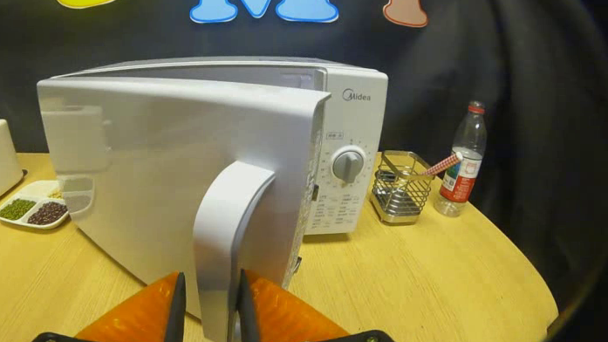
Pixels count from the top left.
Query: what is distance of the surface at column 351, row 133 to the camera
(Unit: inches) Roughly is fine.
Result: The depth is 12 in.
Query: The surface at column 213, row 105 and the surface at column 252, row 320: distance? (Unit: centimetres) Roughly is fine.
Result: Roughly 10 cm in a straight line.
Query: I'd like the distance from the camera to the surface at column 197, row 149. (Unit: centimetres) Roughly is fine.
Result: The depth is 13 cm.
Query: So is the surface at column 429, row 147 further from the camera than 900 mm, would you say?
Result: Nope.
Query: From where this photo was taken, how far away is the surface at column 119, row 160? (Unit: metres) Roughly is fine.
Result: Roughly 0.16 m.
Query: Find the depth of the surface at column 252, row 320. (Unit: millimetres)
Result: 96 mm, roughly.
